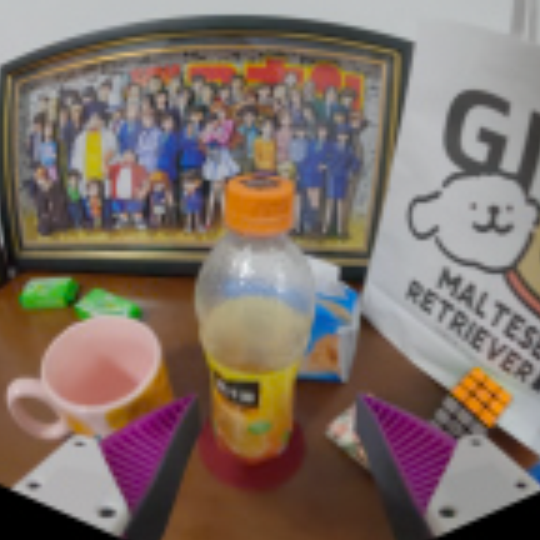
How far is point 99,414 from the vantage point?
0.165 metres

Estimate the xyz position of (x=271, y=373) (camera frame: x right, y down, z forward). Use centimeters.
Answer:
(0.1, 5.4, 16.7)

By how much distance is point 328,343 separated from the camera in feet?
1.016

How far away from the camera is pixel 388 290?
0.354 m

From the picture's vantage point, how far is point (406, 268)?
0.323 meters

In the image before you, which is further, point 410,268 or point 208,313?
point 410,268

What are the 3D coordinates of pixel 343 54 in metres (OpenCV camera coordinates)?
(0.093, -0.283, 0.353)

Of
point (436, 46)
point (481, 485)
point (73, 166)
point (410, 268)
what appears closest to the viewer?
point (481, 485)

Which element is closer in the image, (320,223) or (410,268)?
(410,268)

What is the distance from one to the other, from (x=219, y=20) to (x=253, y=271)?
34.8 cm

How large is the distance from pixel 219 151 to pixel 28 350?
0.351 meters

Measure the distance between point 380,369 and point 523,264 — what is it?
0.619 ft

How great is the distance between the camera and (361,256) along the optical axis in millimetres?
463

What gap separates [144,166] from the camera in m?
0.397

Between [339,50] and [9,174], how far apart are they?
20.37 inches

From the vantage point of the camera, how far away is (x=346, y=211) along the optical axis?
0.441 metres

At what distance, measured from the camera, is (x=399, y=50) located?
33.3cm

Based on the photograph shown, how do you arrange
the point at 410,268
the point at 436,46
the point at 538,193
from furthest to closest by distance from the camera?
the point at 410,268, the point at 436,46, the point at 538,193

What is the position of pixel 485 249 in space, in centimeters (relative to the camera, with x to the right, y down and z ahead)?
(19.1, -1.9, 24.5)

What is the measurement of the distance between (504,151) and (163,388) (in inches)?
12.78

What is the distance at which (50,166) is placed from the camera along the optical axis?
383mm

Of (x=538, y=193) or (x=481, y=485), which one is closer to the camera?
(x=481, y=485)
